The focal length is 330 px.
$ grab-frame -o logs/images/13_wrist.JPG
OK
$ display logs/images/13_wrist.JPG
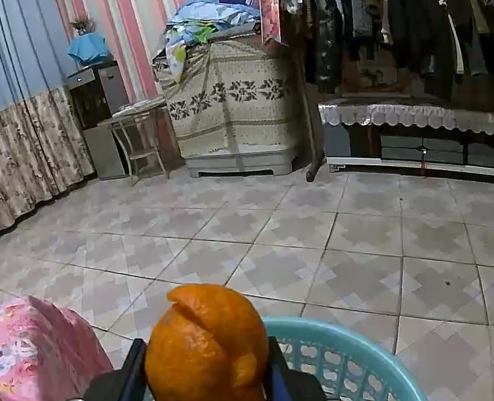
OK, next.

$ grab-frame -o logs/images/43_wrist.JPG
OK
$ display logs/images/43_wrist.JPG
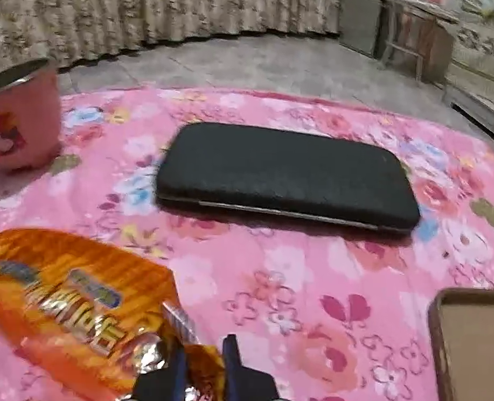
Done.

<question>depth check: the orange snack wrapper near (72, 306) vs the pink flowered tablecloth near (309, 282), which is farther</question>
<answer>The pink flowered tablecloth</answer>
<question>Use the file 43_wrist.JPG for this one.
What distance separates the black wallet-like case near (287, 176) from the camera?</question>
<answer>18 centimetres</answer>
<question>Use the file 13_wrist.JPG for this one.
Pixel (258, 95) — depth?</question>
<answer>185 centimetres</answer>
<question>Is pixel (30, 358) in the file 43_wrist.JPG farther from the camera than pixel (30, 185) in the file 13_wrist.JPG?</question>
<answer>No</answer>
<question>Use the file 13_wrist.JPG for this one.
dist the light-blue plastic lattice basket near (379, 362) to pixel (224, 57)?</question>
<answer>185 centimetres</answer>
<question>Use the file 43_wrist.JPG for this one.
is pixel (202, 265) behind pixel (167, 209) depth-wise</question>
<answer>No</answer>
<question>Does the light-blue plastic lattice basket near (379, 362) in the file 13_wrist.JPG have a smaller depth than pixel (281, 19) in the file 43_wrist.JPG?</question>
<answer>Yes</answer>
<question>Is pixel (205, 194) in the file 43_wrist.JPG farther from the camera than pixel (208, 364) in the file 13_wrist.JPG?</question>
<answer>Yes</answer>
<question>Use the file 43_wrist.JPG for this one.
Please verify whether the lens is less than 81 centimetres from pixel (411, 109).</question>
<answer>No</answer>
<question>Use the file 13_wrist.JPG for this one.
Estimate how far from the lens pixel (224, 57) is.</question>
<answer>179 centimetres</answer>
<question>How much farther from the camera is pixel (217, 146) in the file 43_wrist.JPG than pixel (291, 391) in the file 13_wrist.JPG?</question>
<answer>12 centimetres</answer>
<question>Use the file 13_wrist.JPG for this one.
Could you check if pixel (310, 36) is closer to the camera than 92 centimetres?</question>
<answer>No</answer>
